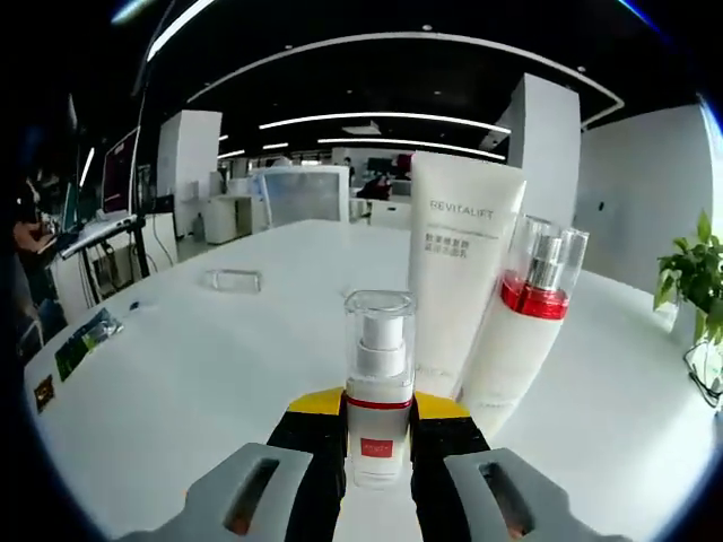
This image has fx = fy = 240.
What's the distance from my viewpoint to the small pump bottle @ (380, 384)? I need it in cm. A rough figure will do. Format: JSON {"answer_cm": 9}
Find the distance between the surface at (185, 332) and the camera. I need it in cm. A rough figure will do. Format: JSON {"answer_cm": 22}
Let me know the depth of the white tube @ (458, 271). I need it in cm. A rough figure will do. Format: JSON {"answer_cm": 11}
Can you tell how far the surface at (501, 130) is from the camera? I need it in cm. A rough figure will do. Format: JSON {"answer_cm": 363}
what is distance of the surface at (244, 248) to the camera
I need it in cm. A rough figure will do. Format: JSON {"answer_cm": 54}
